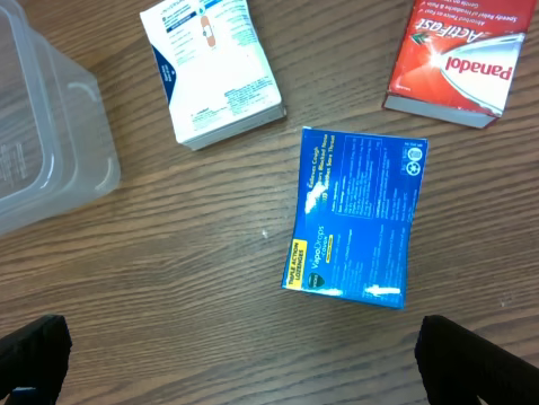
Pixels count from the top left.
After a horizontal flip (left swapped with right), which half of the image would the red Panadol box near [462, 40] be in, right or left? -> Left.
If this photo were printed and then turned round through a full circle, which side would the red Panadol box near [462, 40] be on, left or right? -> Right.
